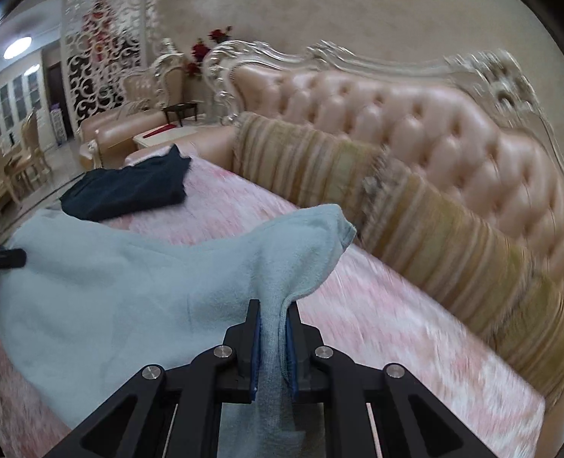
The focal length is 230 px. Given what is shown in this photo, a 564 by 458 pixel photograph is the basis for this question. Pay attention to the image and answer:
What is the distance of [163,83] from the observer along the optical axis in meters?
1.188

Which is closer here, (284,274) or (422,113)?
(284,274)

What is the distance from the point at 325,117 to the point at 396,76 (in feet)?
1.066

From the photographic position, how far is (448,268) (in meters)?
0.461

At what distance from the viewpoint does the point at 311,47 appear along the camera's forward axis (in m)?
0.789

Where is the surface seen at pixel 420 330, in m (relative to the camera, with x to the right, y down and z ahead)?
(0.211, 0.147, 0.283)

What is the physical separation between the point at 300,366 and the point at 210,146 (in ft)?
2.863

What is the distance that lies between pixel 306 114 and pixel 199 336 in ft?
2.705

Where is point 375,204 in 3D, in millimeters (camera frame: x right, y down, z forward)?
(247, -67, 582)

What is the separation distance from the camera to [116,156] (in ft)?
3.905

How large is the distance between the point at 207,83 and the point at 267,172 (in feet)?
1.734

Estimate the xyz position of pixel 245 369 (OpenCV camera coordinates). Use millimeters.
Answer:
(-12, 47, 68)

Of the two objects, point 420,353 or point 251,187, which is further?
point 251,187

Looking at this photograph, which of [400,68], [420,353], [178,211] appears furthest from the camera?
[400,68]

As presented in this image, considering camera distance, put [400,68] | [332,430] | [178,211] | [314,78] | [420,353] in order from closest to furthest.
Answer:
[332,430]
[420,353]
[178,211]
[400,68]
[314,78]

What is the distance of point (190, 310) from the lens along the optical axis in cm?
13.3

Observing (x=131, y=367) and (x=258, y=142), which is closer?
(x=131, y=367)

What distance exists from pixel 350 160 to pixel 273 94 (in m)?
0.461

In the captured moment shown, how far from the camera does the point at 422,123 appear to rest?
55.7cm

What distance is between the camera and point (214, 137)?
2.755ft

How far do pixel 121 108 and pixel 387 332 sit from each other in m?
2.367

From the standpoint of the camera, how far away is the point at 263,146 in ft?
2.407

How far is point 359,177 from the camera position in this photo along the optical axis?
23.58 inches
